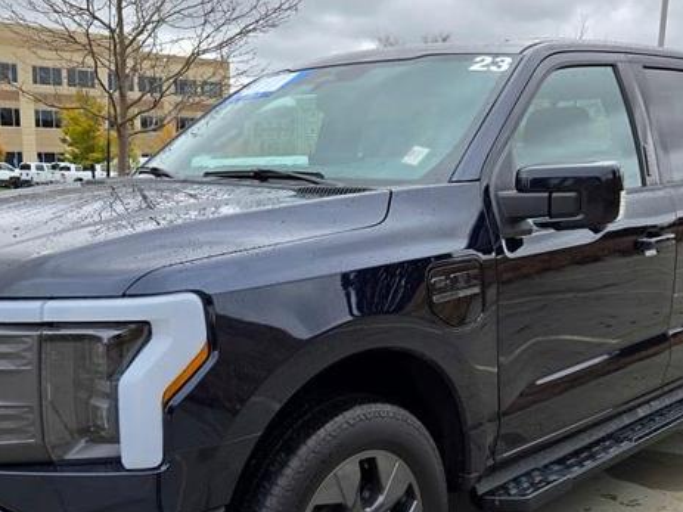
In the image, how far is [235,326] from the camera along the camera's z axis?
2166 mm

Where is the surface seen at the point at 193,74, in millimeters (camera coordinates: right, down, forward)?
(-1912, -2329, 12179)

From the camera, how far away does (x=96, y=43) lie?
1060 cm

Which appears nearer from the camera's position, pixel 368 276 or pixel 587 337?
pixel 368 276

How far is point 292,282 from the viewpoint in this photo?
91.3 inches

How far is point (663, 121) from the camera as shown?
4.10 metres

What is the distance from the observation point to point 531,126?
3312 millimetres

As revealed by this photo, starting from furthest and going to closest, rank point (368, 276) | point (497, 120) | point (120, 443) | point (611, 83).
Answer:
point (611, 83) > point (497, 120) > point (368, 276) > point (120, 443)

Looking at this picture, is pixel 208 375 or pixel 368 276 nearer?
pixel 208 375

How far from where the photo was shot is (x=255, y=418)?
2206 millimetres

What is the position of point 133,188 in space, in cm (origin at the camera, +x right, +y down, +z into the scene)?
(-73, -24, 327)

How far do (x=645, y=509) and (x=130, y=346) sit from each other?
2.79 meters

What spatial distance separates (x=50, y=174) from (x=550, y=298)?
199 feet

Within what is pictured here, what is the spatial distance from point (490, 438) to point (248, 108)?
69.2 inches

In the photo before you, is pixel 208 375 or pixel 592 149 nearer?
pixel 208 375

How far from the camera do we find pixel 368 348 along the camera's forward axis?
2493 mm

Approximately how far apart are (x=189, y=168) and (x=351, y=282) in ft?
4.68

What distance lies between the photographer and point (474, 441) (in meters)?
2.93

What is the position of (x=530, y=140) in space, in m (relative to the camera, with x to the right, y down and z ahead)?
(0.66, -0.40, 3.29)

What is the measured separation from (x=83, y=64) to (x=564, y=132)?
8.81 metres

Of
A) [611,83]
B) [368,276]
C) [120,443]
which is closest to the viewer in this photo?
[120,443]

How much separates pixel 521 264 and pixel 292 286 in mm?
1008

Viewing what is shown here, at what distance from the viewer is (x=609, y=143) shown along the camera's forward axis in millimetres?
3731
